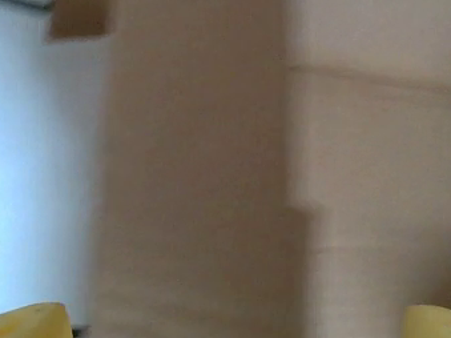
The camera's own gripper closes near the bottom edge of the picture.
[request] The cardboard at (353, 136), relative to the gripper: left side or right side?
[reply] The cardboard at (353, 136) is positioned to the gripper's right.
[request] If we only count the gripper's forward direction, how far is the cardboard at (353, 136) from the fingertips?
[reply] To be level with the cardboard at (353, 136), the gripper must still advance 5.0 in.
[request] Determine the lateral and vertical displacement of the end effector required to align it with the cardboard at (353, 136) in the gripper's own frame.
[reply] The in-plane displacement from the gripper axis to the cardboard at (353, 136) amounts to 1.9 in to the right and 0.9 in down.
